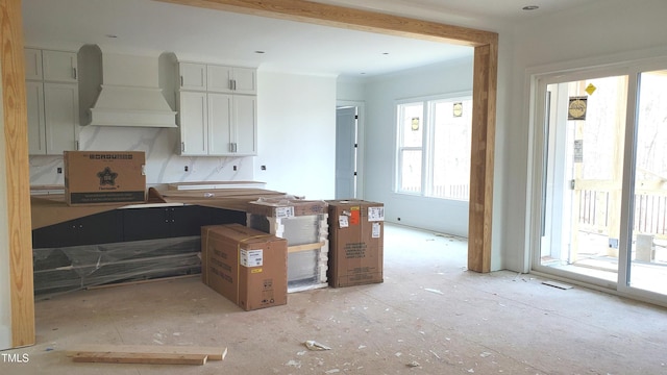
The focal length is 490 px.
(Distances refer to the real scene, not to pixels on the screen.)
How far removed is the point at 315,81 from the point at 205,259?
15.0ft

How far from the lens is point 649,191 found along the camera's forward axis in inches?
167

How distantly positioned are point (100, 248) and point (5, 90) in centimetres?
186

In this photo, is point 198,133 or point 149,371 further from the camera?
point 198,133

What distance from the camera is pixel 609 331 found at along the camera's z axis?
3.58 metres

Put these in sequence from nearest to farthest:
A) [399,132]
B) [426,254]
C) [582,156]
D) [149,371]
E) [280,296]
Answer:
1. [149,371]
2. [280,296]
3. [582,156]
4. [426,254]
5. [399,132]

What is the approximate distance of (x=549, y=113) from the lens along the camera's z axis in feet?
16.7

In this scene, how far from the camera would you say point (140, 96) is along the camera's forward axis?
658cm

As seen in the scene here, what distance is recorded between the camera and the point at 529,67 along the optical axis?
5.07 m

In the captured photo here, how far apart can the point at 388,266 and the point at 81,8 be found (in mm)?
4071

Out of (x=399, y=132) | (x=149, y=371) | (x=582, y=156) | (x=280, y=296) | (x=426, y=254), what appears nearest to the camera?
(x=149, y=371)

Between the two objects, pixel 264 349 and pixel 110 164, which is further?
pixel 110 164

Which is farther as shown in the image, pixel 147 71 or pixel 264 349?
pixel 147 71

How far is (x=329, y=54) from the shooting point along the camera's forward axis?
6.86 meters

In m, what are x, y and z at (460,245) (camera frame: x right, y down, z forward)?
(1.74, 0.80, 6.78)

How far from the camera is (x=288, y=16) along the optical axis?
415cm

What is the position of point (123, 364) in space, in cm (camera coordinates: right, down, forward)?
(-129, 109, 303)

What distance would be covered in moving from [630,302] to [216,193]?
160 inches

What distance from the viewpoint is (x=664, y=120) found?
4.13 m

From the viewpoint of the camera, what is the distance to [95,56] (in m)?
6.57

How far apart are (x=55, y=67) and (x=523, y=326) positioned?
6.10m

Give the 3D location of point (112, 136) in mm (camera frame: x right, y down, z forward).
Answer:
(-3041, -694, 6758)

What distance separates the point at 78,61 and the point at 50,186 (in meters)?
1.69
